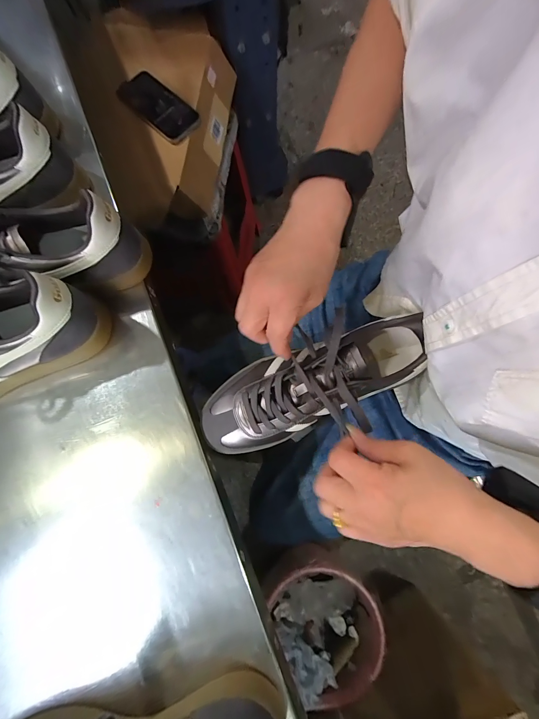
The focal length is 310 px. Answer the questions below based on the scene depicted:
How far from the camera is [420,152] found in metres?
0.254

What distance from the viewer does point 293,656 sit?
66.1 centimetres

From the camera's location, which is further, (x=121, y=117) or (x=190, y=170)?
(x=121, y=117)

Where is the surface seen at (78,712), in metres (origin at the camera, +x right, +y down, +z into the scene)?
(-0.172, 0.319, 0.277)

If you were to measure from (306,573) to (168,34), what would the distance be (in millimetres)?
1162

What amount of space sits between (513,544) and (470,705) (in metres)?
0.686

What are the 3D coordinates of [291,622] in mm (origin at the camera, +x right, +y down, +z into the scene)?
(50, 599, 699)

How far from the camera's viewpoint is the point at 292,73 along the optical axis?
123.9 centimetres

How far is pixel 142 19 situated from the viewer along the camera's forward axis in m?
0.576

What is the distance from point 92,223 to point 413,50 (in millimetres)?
287

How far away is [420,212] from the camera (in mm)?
273

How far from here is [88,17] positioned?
22.54 inches

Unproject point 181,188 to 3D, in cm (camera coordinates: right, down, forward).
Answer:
(-15.9, -30.8, 55.4)

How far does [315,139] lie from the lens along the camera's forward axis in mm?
1361

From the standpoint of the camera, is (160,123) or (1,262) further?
(160,123)

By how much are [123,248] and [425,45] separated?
0.984 feet

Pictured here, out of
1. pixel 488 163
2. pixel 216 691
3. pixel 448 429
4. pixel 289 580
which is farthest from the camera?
pixel 289 580

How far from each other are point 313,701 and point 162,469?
0.675 metres

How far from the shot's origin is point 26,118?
30.9 centimetres

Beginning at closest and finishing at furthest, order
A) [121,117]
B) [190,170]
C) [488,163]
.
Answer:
[488,163] → [190,170] → [121,117]

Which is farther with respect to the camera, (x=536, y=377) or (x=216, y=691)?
(x=216, y=691)

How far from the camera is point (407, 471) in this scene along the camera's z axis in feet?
0.730

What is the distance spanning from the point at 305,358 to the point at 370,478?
0.145m
